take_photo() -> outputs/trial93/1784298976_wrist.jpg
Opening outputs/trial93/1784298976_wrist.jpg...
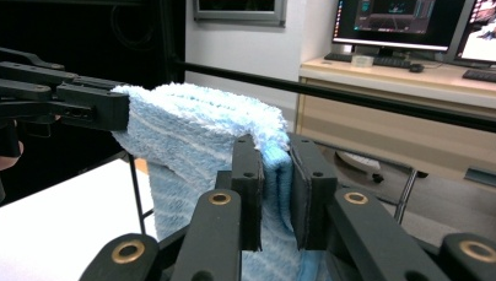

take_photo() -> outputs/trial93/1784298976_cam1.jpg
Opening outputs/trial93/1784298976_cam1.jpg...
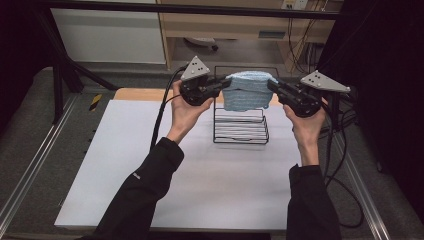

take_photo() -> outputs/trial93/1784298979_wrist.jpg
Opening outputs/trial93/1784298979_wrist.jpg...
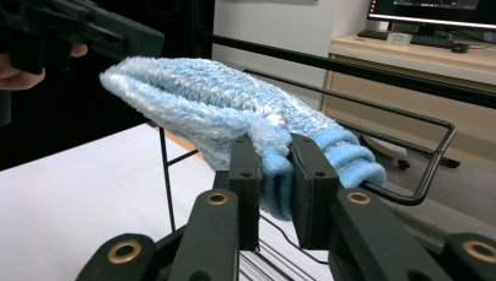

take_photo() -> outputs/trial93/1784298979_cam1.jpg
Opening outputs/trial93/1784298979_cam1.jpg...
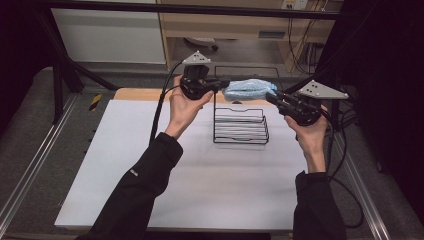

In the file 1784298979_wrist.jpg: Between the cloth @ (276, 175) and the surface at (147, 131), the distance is 2.2 feet.
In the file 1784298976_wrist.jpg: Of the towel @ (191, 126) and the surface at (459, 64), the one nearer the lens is the towel @ (191, 126).
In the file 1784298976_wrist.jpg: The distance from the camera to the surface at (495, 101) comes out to 3.2 feet.
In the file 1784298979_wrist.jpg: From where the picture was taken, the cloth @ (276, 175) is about 0.3 feet away.
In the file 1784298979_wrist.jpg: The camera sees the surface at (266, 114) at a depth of 0.4 feet.
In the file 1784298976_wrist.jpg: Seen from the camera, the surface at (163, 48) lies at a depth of 4.8 feet.
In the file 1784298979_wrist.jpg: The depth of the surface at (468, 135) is 3.7 feet.
